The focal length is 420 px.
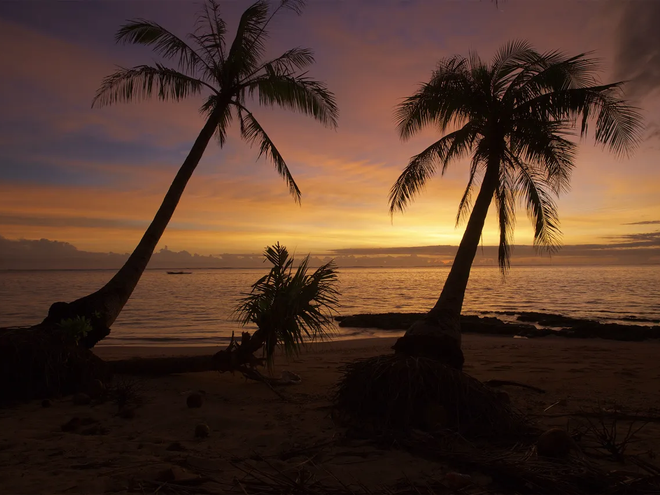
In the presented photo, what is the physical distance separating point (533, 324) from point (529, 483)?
20.7 m

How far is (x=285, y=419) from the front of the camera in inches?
202

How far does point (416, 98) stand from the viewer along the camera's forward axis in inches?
393

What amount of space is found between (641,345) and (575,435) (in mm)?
12915

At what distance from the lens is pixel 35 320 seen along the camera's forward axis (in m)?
19.5

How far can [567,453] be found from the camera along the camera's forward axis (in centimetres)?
363

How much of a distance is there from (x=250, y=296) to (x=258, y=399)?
152 centimetres

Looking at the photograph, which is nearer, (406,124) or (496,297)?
(406,124)

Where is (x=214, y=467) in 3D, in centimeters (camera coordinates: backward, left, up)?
(-364, 100, -191)

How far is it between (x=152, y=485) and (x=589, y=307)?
3341cm

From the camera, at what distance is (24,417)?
5.00 metres

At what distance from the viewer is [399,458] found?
12.7 ft

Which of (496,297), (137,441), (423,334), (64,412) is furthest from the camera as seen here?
(496,297)

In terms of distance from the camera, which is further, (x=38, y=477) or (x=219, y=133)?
(x=219, y=133)

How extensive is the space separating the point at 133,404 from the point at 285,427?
7.44ft

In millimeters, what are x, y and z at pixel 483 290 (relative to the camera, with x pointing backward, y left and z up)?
(-50350, -18656, -5201)

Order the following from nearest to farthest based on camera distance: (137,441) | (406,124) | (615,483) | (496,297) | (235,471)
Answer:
(615,483) → (235,471) → (137,441) → (406,124) → (496,297)

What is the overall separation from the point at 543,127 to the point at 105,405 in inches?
376

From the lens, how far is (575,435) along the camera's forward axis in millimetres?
4182

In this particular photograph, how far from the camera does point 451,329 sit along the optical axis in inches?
297

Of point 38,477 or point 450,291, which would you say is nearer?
point 38,477

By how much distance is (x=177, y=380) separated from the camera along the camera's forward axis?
23.5 feet

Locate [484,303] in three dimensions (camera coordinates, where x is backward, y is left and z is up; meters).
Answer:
(-34.37, -12.78, -4.61)
